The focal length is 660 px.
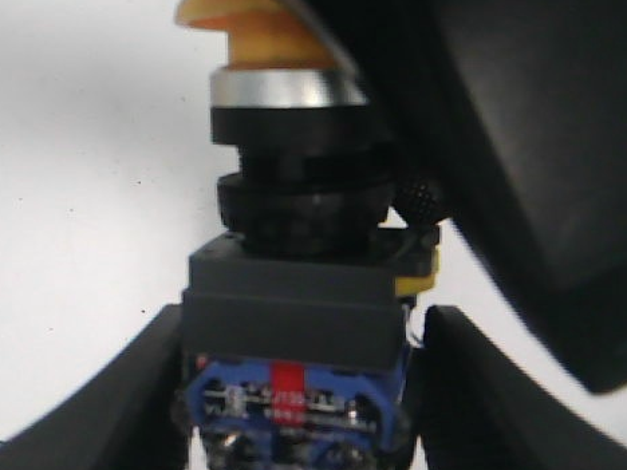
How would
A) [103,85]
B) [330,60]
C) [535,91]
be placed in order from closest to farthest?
[535,91], [330,60], [103,85]

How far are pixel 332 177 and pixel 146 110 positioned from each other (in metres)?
0.307

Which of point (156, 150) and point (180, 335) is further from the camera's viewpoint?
point (156, 150)

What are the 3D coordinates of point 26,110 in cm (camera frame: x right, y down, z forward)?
(-14.9, -6.5, 34.0)

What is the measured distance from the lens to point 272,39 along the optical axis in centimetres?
8.8

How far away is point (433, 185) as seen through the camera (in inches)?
3.14

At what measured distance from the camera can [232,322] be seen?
3.43 inches

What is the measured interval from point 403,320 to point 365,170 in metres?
0.022

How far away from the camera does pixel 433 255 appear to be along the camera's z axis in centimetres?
10.3

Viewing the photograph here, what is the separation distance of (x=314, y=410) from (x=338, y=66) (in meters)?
0.046

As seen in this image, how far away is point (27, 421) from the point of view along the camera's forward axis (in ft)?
0.978

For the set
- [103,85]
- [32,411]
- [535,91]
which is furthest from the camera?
[103,85]

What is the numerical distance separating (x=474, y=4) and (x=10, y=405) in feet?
0.959

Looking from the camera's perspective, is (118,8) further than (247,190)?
Yes

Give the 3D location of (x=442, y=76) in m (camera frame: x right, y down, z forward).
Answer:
(0.014, -0.017, 0.069)

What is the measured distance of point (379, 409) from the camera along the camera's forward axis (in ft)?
0.285

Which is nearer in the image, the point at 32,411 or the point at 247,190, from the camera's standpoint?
the point at 247,190

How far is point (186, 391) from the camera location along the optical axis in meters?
0.088

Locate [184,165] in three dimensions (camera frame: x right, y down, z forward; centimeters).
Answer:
(-7.4, -4.0, 37.4)

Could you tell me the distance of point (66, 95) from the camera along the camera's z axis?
354mm

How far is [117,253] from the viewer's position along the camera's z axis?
33.6 cm

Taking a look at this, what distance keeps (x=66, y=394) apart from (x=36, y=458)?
260mm
